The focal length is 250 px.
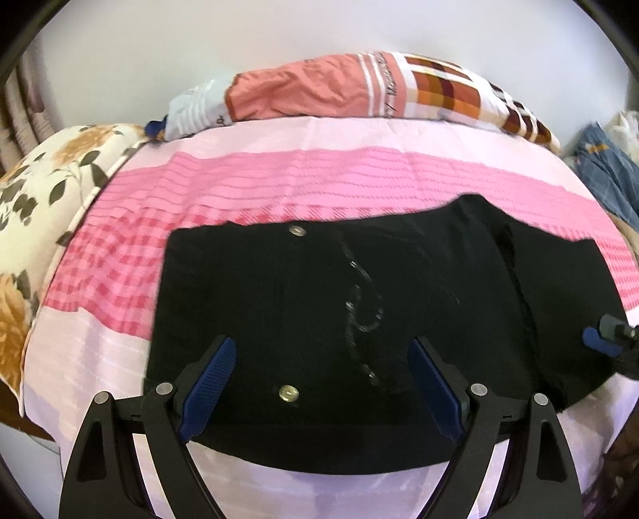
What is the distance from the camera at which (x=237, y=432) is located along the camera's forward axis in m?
0.12

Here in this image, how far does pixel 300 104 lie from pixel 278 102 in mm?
45

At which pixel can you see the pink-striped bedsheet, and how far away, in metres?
[279,179], 0.287 metres

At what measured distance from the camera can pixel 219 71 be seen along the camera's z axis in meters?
0.42

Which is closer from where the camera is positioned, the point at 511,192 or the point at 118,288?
the point at 118,288

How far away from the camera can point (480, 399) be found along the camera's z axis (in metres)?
0.06

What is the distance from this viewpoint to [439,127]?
0.39 metres

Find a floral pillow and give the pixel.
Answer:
(43, 191)

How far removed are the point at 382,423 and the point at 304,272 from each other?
0.360 ft

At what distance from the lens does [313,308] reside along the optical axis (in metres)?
0.15

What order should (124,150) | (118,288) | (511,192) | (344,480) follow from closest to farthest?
(344,480)
(118,288)
(511,192)
(124,150)

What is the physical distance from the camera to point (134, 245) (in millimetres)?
235

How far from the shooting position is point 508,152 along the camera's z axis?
0.36 m

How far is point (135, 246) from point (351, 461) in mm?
305

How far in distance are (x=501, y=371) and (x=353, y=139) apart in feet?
1.19

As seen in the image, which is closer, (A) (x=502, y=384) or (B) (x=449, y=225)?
(A) (x=502, y=384)

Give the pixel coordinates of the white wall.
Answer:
(199, 48)

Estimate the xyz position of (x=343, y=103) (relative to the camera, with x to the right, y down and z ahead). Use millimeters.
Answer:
(45, -318, 389)

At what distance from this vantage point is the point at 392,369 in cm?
14.2

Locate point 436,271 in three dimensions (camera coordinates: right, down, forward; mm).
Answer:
(91, 1, 177)

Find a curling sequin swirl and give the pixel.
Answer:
(361, 315)
